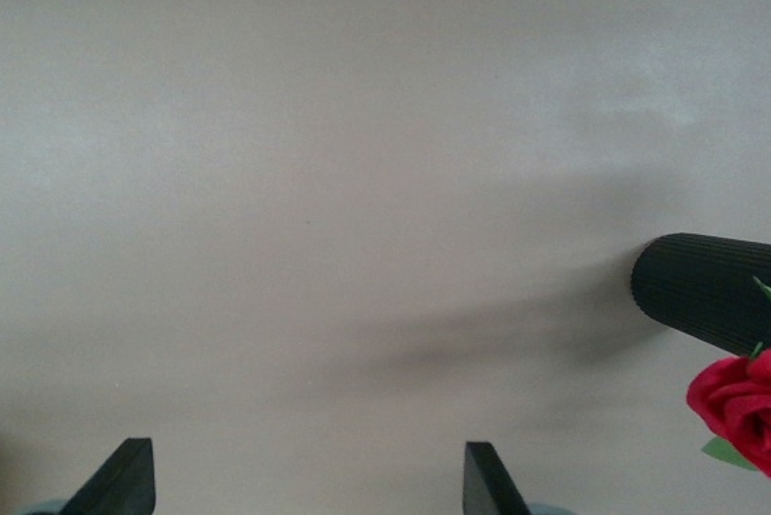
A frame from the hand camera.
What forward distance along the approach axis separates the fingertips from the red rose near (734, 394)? The approach-axis offset between the TCP and the red rose near (734, 394) is 5.7cm.
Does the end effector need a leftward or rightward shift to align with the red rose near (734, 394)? Compared with the jaws, the red rose near (734, 394) is off to the right.
